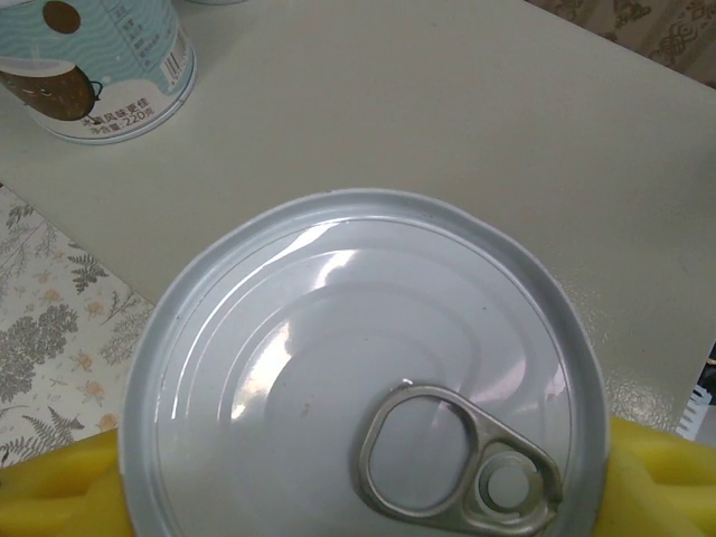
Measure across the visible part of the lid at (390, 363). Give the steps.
True size ≈ 7.3 cm
Opposite edges: (134, 363), (595, 363)
Apparent size = 595 - 134 = 461 px
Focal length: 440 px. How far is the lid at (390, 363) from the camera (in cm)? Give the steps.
Distance = focal length · true size / apparent size = 440 · 7.3 / 461 = 7.0 cm
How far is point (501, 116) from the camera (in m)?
0.182
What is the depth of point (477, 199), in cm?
16.8
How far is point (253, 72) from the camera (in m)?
0.192
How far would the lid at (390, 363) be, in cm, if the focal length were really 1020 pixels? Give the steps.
Distance = focal length · true size / apparent size = 1020 · 7.3 / 461 = 16.2 cm
